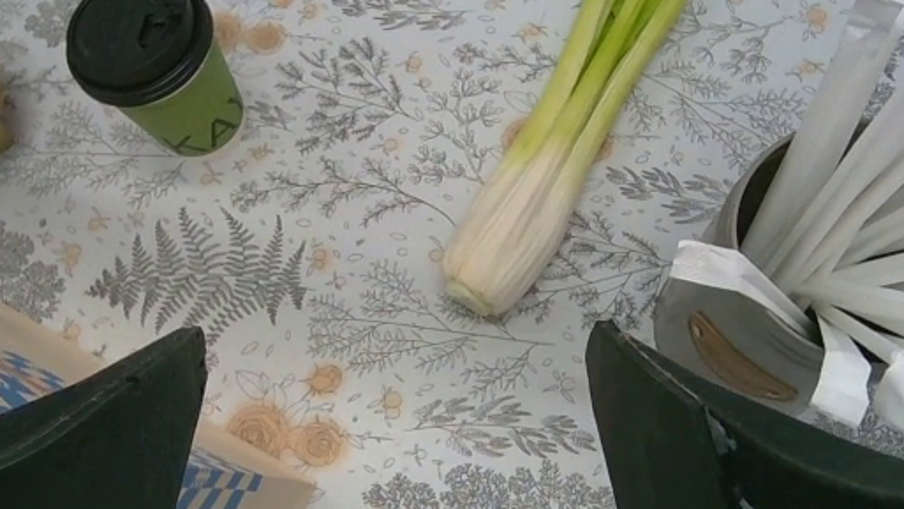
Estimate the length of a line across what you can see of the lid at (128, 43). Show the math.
Physical size ~ 8.8 cm
Endpoints: (71, 72), (205, 5)
Apparent size = sqrt((205 - 71)**2 + (72 - 5)**2) = 150 px
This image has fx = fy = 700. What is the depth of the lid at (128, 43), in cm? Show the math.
Depth = focal length * physical size / apparent size = 700 * 8.8 / 150 = 41.1 cm
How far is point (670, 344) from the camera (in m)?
0.389
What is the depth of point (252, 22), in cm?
54.5
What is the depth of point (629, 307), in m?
0.427
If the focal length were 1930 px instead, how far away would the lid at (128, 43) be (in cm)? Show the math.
Depth = focal length * physical size / apparent size = 1930 * 8.8 / 150 = 113.2 cm
